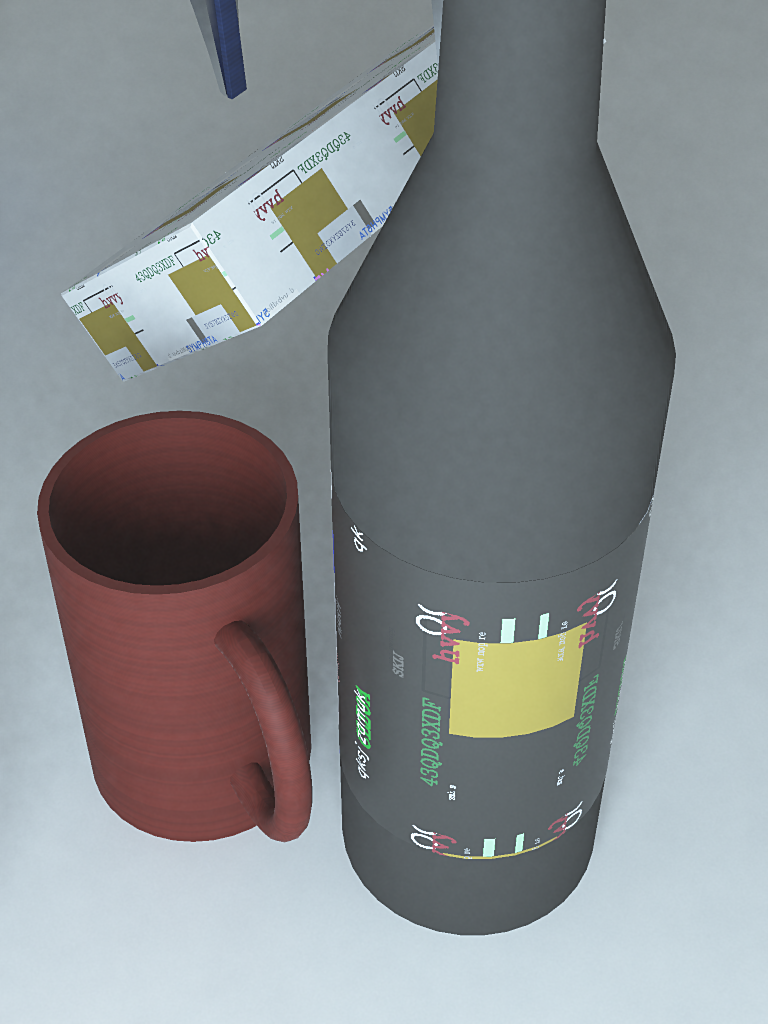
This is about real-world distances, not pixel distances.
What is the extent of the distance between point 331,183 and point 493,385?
194 millimetres

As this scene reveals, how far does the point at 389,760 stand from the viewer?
16.15 inches

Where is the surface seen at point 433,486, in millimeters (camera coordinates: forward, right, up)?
(333, 10, 5)

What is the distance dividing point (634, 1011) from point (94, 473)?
0.690 feet

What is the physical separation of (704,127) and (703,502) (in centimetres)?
25.2

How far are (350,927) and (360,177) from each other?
0.227m

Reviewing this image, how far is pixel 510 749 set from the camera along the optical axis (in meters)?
0.393

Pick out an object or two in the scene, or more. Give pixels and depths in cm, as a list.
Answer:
- box (265, 221): 47.6 cm

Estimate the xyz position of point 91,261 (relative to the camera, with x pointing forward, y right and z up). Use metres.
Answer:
(0.679, -0.124, 0.106)

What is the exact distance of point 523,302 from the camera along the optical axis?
1.020 feet

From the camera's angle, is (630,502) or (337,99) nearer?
(630,502)

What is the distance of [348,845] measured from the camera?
0.469 meters

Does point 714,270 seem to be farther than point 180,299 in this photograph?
Yes

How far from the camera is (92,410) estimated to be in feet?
2.011

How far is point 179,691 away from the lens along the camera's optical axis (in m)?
0.427

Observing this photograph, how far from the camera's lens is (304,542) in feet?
1.851

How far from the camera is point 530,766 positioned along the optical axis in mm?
400

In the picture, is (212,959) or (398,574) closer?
(398,574)
